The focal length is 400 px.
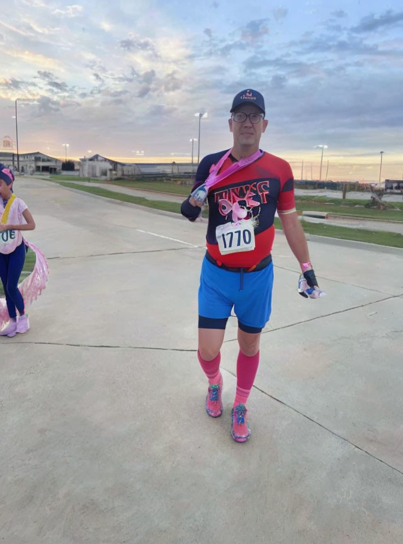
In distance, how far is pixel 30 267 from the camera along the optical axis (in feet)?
21.6

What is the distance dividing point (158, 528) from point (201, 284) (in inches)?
53.7

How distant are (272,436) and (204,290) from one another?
102cm

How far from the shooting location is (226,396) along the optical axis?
3027mm

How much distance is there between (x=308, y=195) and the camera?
30938 mm

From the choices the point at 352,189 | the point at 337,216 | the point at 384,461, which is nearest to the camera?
the point at 384,461

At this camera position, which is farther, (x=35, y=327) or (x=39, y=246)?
(x=39, y=246)

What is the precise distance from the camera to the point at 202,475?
2.20 meters

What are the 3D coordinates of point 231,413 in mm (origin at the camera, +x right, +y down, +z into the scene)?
(208, 981, 2803)

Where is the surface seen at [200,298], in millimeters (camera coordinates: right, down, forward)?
(-6, 167, 2584)

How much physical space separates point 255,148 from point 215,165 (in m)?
0.26

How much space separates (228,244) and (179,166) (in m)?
53.2

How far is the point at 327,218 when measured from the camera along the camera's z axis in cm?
1628

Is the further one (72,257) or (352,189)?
(352,189)

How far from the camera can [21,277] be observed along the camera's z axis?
19.6 ft

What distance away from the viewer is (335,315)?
4.71 metres

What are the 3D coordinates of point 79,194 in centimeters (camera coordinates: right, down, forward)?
(-654, -412, 2155)

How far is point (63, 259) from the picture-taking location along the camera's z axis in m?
7.31

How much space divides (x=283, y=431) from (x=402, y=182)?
40.6 m

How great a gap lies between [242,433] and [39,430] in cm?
126

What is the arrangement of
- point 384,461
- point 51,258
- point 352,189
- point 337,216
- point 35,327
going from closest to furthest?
point 384,461, point 35,327, point 51,258, point 337,216, point 352,189

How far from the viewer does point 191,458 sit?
233 cm

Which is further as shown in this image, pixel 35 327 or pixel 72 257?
pixel 72 257
